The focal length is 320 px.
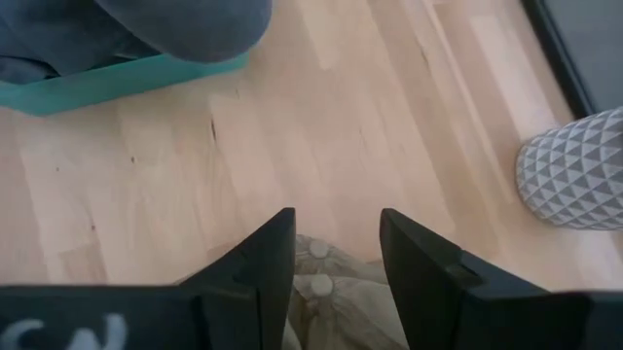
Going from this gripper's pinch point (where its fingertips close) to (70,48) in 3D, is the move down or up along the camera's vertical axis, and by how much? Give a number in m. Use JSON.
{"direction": "up", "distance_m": 0.120}

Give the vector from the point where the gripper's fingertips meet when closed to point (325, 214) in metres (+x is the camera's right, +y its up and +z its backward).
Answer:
(0.005, -0.027, -0.249)

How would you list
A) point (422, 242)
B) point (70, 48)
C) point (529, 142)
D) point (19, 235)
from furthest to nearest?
point (529, 142), point (19, 235), point (70, 48), point (422, 242)

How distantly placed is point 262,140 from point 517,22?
0.417m

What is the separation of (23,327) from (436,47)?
48.2cm

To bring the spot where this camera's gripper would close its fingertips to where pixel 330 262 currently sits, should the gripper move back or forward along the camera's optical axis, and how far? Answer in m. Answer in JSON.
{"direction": "forward", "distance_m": 0.151}

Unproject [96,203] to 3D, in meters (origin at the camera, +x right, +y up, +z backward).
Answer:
(-0.216, -0.030, -0.317)

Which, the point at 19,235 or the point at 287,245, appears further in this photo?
the point at 19,235

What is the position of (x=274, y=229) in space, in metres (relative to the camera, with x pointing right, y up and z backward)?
(-0.010, -0.015, -0.086)

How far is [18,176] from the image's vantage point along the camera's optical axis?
30.9 cm

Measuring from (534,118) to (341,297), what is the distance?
15.50 inches

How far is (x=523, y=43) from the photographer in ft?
1.503

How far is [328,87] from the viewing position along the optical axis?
38.8 cm

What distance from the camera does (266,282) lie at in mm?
64

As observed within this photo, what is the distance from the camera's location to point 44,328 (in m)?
0.035

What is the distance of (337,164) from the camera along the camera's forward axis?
1.218 feet

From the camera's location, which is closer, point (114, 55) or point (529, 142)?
point (114, 55)

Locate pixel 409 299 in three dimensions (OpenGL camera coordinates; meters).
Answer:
(0.026, -0.034, -0.084)

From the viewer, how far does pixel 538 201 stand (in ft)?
1.257

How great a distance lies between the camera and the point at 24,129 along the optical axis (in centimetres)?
31.7

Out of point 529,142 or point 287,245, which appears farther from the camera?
point 529,142

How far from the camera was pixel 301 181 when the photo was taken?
1.180ft

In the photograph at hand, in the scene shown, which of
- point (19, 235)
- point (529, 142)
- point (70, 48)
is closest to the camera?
point (70, 48)

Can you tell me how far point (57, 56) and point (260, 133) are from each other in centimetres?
18.8

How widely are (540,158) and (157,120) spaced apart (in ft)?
1.456

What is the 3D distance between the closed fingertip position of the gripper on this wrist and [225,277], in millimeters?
55

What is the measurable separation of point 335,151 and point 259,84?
119 mm
